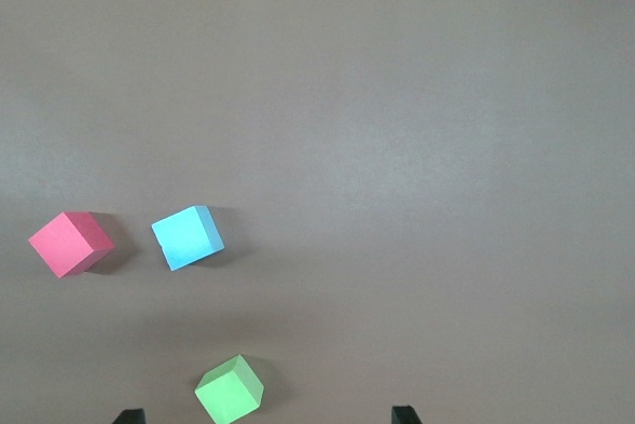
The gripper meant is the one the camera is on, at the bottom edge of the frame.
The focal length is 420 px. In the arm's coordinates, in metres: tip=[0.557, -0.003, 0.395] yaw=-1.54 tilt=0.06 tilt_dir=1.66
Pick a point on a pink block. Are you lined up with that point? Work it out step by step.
Pink block: pixel (71, 243)
Spot straight below the gripper: (305, 269)
Error right in the image ~ -0.280 m
Error up in the image ~ 0.044 m
Image right, in the arm's axes = (cos(yaw), sin(yaw)) = (cos(-1.54), sin(-1.54)) = (0.031, -1.000)
Image up, in the arm's axes = (-sin(yaw), cos(yaw)) = (1.000, 0.031)
Move = error right * image right + error up * image up = -0.280 * (0.031, -1.000) + 0.044 * (1.000, 0.031) = (0.035, 0.281) m
Target = tip + move = (0.557, -0.003) + (0.035, 0.281) = (0.592, 0.278) m
Distance to move = sqrt(0.035**2 + 0.281**2) = 0.283 m
Lined up (within 0.02 m)? 0.283 >= 0.02, so no
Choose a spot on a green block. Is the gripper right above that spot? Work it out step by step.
Green block: pixel (229, 391)
Spot straight below the gripper: (305, 269)
Error right in the image ~ -0.094 m
Error up in the image ~ -0.143 m
Image right, in the arm's axes = (cos(yaw), sin(yaw)) = (cos(-1.54), sin(-1.54)) = (0.031, -1.000)
Image up, in the arm's axes = (-sin(yaw), cos(yaw)) = (1.000, 0.031)
Move = error right * image right + error up * image up = -0.094 * (0.031, -1.000) + (-0.143) * (1.000, 0.031) = (-0.146, 0.090) m
Target = tip + move = (0.557, -0.003) + (-0.146, 0.090) = (0.411, 0.087) m
Distance to move = sqrt((-0.146)**2 + 0.090**2) = 0.172 m
Lined up (within 0.02 m)? 0.172 >= 0.02, so no
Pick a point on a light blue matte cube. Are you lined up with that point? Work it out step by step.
Light blue matte cube: pixel (189, 237)
Spot straight below the gripper: (305, 269)
Error right in the image ~ -0.136 m
Error up in the image ~ 0.048 m
Image right, in the arm's axes = (cos(yaw), sin(yaw)) = (cos(-1.54), sin(-1.54)) = (0.031, -1.000)
Image up, in the arm's axes = (-sin(yaw), cos(yaw)) = (1.000, 0.031)
Move = error right * image right + error up * image up = -0.136 * (0.031, -1.000) + 0.048 * (1.000, 0.031) = (0.044, 0.137) m
Target = tip + move = (0.557, -0.003) + (0.044, 0.137) = (0.601, 0.134) m
Distance to move = sqrt(0.044**2 + 0.137**2) = 0.144 m
Lined up (within 0.02 m)? 0.144 >= 0.02, so no
